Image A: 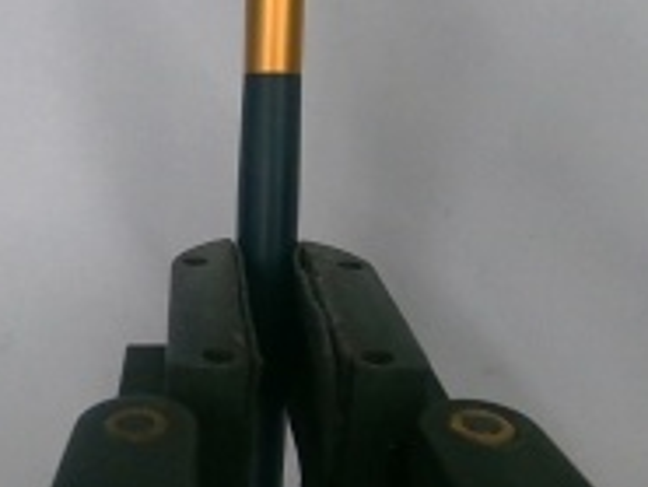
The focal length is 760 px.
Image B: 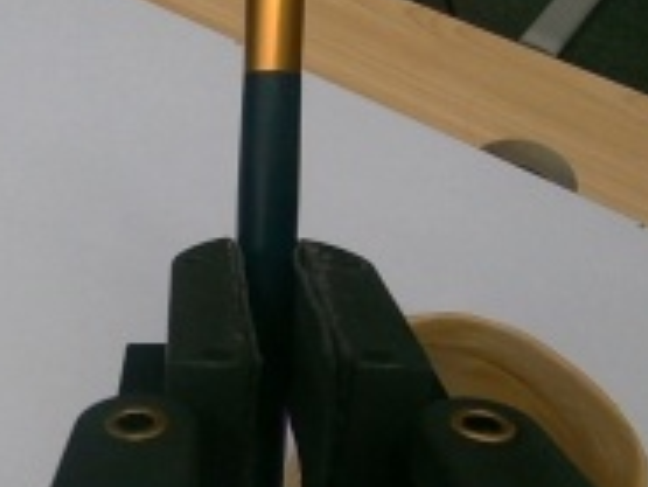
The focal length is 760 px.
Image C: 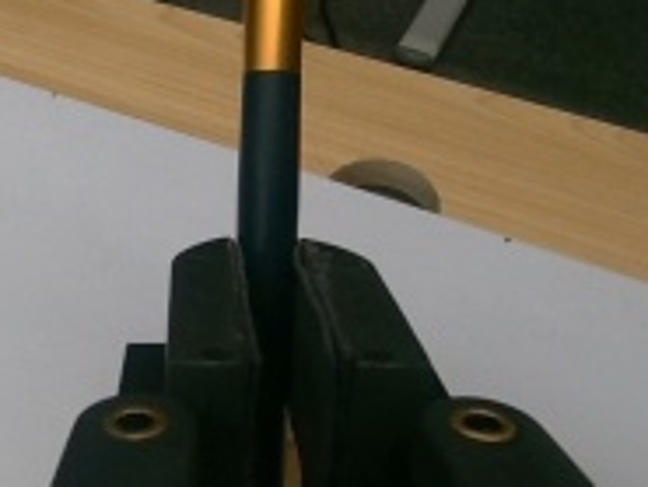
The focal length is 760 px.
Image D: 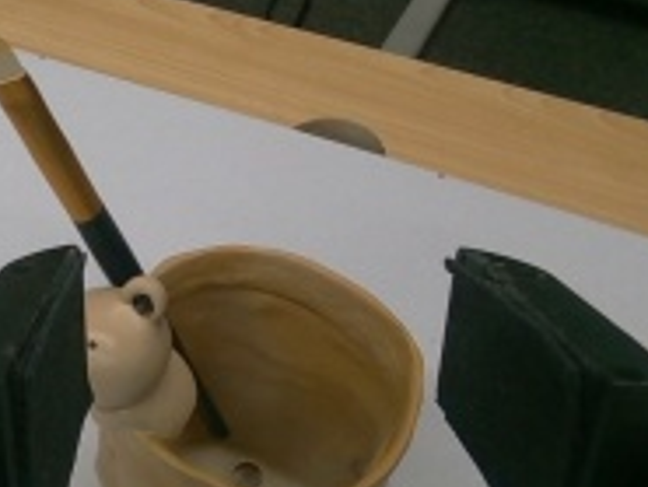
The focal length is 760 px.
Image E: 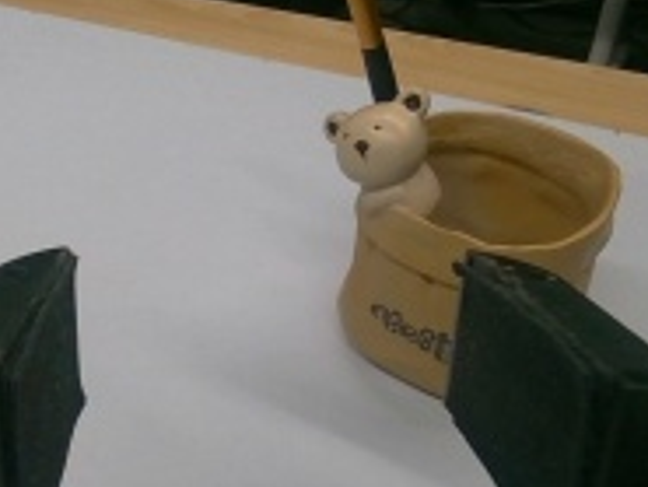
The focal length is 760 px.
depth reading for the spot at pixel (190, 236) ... 0.354m.
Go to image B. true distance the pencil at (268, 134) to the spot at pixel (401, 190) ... 0.257m.
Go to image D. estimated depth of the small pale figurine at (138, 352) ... 0.154m.
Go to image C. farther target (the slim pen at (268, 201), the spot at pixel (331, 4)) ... The spot at pixel (331, 4).
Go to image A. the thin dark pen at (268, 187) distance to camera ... 0.087m.
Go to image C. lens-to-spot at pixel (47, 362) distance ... 0.253m.
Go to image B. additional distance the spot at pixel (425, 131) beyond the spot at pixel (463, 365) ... 0.134m.
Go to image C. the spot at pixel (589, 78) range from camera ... 1.494m.
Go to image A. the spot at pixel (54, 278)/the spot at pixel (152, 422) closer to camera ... The spot at pixel (152, 422).
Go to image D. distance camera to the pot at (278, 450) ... 0.237m.
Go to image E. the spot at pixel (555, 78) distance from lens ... 0.492m.
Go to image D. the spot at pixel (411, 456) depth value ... 0.253m.
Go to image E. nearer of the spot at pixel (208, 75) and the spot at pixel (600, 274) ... The spot at pixel (600, 274).
